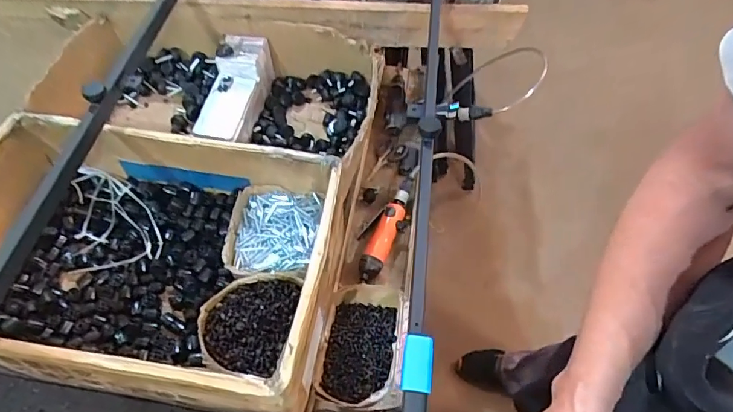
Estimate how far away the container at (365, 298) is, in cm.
68.2
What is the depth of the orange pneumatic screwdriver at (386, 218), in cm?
87.0
